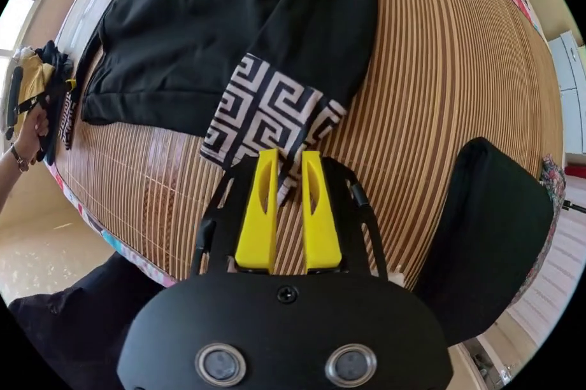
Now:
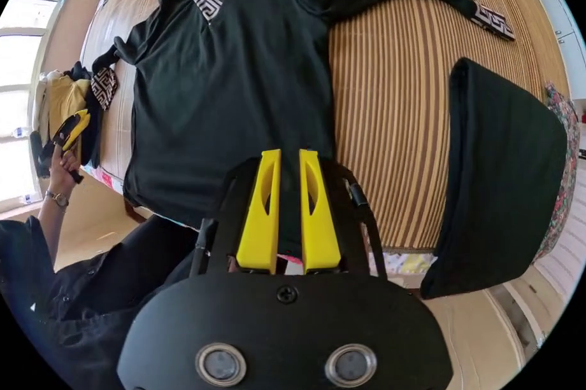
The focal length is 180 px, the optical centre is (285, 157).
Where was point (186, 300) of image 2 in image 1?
on the gripper
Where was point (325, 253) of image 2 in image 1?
on the gripper
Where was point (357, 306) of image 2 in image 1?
on the gripper
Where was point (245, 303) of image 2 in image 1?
on the gripper
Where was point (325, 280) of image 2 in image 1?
on the gripper
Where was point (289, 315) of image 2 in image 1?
on the gripper
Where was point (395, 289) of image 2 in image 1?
on the gripper
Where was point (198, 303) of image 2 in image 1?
on the gripper
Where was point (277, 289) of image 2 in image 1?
on the gripper
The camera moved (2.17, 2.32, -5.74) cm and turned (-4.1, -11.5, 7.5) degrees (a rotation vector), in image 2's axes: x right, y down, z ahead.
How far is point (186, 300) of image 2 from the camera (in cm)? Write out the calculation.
In image 1: it moves with the camera, so can't triangulate
Depth: about 4.0 cm
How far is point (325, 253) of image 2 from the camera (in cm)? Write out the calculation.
In image 1: it moves with the camera, so can't triangulate
Depth: about 6.2 cm
